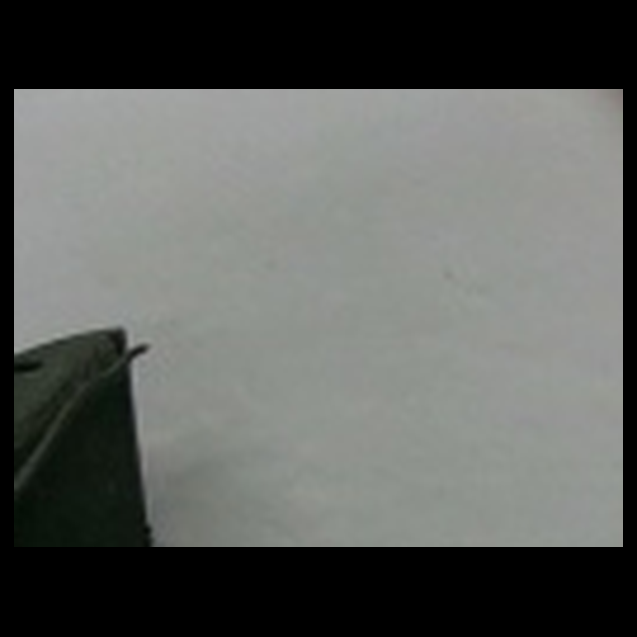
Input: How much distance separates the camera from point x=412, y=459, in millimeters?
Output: 105 millimeters
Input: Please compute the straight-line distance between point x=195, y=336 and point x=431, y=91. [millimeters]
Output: 43 millimeters
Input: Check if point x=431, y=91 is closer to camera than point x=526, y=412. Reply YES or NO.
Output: NO
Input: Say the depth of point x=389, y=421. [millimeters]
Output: 107 millimeters
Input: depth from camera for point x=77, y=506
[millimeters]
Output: 80 millimeters
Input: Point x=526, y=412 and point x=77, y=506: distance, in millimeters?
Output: 48 millimeters
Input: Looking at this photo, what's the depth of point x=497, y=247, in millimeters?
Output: 116 millimeters
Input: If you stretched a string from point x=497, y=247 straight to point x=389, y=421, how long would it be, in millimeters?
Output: 25 millimeters
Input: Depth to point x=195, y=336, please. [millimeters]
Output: 115 millimeters
